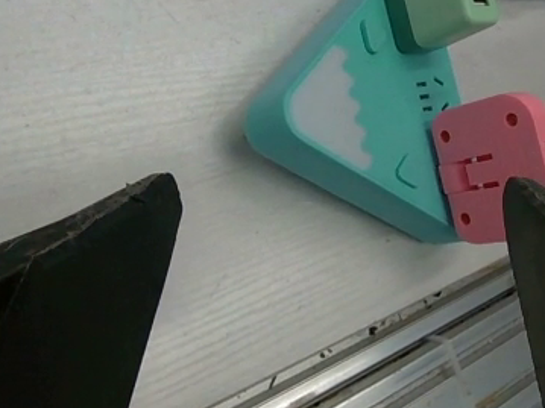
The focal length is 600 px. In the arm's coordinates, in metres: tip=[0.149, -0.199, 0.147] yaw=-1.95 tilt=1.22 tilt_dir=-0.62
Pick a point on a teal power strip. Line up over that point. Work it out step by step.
Teal power strip: at (343, 117)
Going straight down, the gripper lands at: (180, 228)
Gap right in the picture ≈ 0.052 m
Gap up in the picture ≈ 0.047 m
Picture right, in the arm's axes = (cos(yaw), sin(yaw)) = (cos(-1.95), sin(-1.95)) = (-0.370, -0.929)
Picture up, in the arm's axes = (-sin(yaw), cos(yaw)) = (0.929, -0.370)
Move = gap right * picture right + gap up * picture up = 0.052 * (-0.370, -0.929) + 0.047 * (0.929, -0.370) = (0.024, -0.066) m
New position = tip + move = (0.149, -0.199) + (0.024, -0.066) = (0.173, -0.265) m
Length of the move = sqrt(0.024^2 + (-0.066)^2) = 0.070 m
Lined up to begin with (within 0.02 m)? 0.070 >= 0.02, so no
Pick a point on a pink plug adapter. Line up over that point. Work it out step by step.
Pink plug adapter: at (495, 140)
Going straight down, the gripper lands at: (180, 228)
Gap right in the picture ≈ 0.112 m
Gap up in the picture ≈ 0.039 m
Picture right, in the arm's axes = (cos(yaw), sin(yaw)) = (cos(-1.95), sin(-1.95)) = (-0.370, -0.929)
Picture up, in the arm's axes = (-sin(yaw), cos(yaw)) = (0.929, -0.370)
Move = gap right * picture right + gap up * picture up = 0.112 * (-0.370, -0.929) + 0.039 * (0.929, -0.370) = (-0.005, -0.118) m
New position = tip + move = (0.149, -0.199) + (-0.005, -0.118) = (0.144, -0.317) m
Length of the move = sqrt((-0.005)^2 + (-0.118)^2) = 0.118 m
Lined up to begin with (within 0.02 m)? 0.118 >= 0.02, so no
